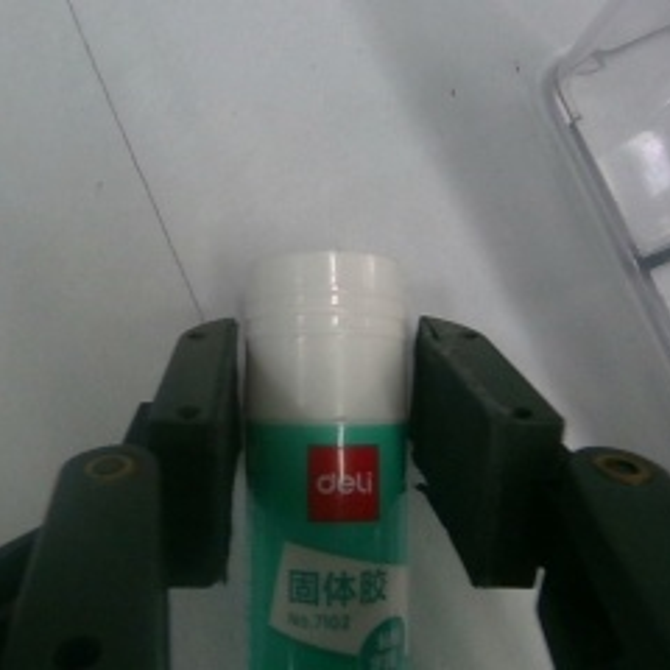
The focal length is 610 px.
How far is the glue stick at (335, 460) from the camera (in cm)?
7.8
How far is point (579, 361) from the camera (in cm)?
10.8
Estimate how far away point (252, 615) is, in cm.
7.7
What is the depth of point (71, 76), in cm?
11.7
